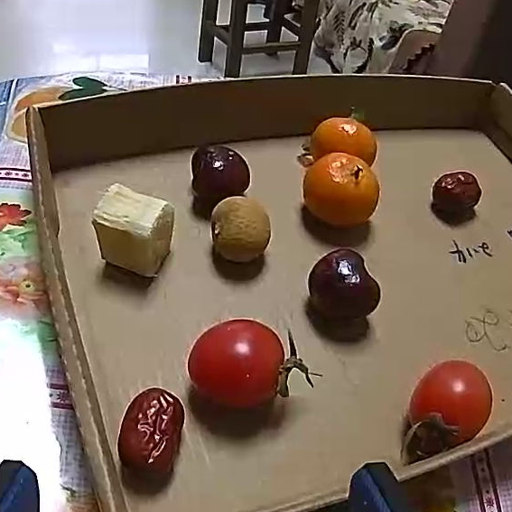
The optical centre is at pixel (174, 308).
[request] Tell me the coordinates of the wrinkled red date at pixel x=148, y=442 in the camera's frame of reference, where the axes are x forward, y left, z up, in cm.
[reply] [17.8, 1.4, -3.8]
